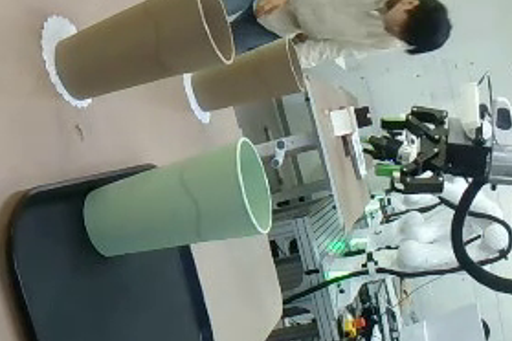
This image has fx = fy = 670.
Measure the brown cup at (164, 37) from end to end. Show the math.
Actual size ≈ 17.1 cm
Edge pixels: (59, 77), (226, 15)
Apparent size = sqrt((226 - 59)^2 + (77 - 15)^2) = 178 px
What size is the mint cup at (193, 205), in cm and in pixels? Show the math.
Actual size ≈ 17.3 cm
Edge pixels: (90, 241), (267, 180)
Apparent size = sqrt((267 - 90)^2 + (241 - 180)^2) = 187 px
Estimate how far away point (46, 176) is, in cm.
56.3
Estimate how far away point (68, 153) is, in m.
0.605
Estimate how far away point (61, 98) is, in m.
0.612
